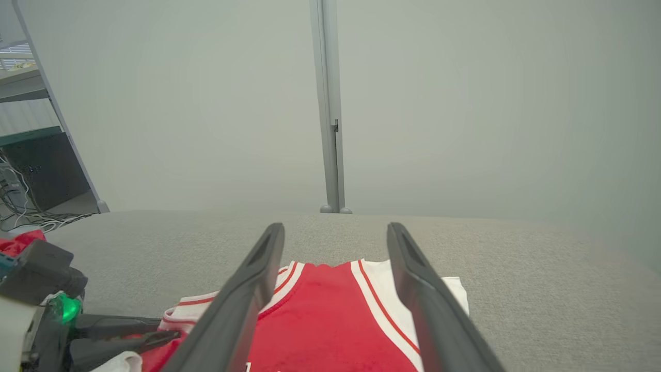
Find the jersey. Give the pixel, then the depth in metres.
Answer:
(320,321), 0.244 metres

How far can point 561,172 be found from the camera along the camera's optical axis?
601mm

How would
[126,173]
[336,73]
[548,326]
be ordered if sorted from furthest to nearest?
1. [126,173]
2. [336,73]
3. [548,326]

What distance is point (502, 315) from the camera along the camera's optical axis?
24.7 cm

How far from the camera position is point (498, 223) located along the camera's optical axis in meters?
0.430

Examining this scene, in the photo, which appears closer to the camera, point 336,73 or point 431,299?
point 431,299

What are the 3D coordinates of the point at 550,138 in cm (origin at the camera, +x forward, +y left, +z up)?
(58.0, -51.0, 15.7)

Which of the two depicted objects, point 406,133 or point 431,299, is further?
point 406,133

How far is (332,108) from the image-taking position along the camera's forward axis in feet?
2.270

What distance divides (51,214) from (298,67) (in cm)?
180.6

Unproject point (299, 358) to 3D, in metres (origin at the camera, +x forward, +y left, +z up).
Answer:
(0.218, 0.027, -0.130)

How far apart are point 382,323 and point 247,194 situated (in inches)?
28.71

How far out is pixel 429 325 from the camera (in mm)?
66

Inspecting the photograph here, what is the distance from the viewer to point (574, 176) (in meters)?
0.596

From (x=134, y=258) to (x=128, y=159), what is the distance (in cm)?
71.4

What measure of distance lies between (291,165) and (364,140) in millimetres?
241

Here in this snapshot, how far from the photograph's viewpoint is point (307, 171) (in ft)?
2.609

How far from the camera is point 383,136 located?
0.682 m
